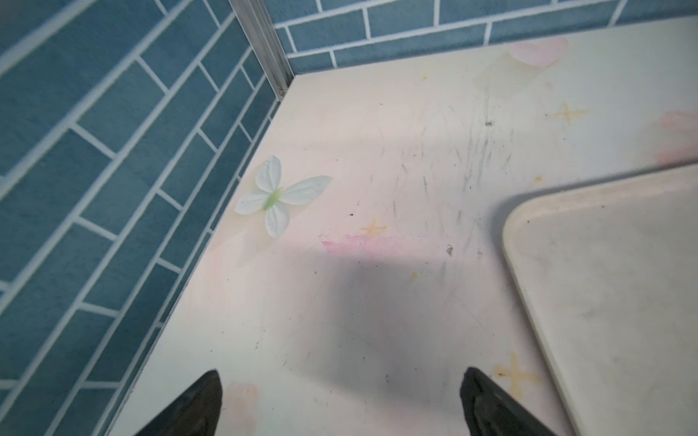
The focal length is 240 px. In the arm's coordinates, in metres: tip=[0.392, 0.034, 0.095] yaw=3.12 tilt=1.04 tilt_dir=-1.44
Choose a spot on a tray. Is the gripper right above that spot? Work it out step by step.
Tray: pixel (604, 283)
Going straight down, the gripper lands at: (373, 380)
Error right in the image: about 0.153 m
Error up in the image: about 0.047 m
Image right, in the arm's axes = (cos(yaw), sin(yaw)) = (cos(3.12), sin(3.12)) = (-1.000, 0.022)
Image up, in the arm's axes = (-sin(yaw), cos(yaw)) = (-0.022, -1.000)
Move = error right * image right + error up * image up = 0.153 * (-1.000, 0.022) + 0.047 * (-0.022, -1.000) = (-0.154, -0.044) m
New position = tip + move = (0.392, 0.034) + (-0.154, -0.044) = (0.238, -0.010) m
Length of the move = sqrt((-0.154)^2 + (-0.044)^2) = 0.160 m
Lined up (within 0.02 m)? 0.160 >= 0.02, so no
